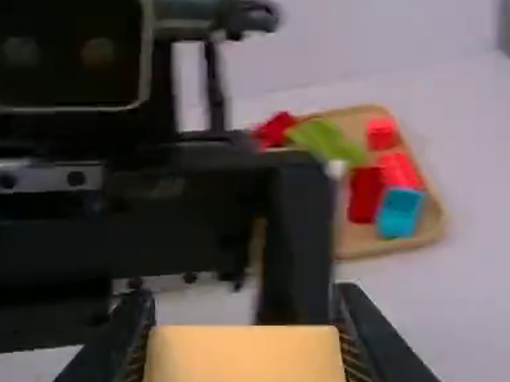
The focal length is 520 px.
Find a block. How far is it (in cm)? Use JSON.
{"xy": [400, 212], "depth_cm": 47.3}
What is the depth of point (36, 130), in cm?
14.8
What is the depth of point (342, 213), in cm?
50.9
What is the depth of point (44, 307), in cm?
15.7
